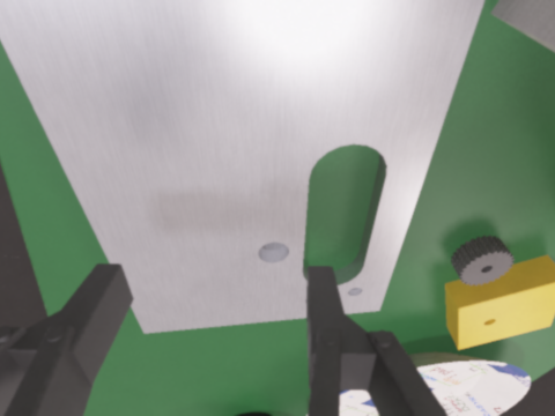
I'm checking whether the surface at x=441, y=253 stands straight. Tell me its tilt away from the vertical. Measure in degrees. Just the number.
90
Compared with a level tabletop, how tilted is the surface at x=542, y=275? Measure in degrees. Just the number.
90
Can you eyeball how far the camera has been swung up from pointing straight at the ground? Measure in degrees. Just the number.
42
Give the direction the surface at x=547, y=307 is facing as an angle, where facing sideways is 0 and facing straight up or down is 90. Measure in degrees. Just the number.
90
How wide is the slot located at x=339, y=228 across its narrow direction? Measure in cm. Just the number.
4
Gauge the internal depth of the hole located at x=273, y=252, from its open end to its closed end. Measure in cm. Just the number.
1
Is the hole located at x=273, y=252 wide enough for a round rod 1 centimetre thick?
Yes.
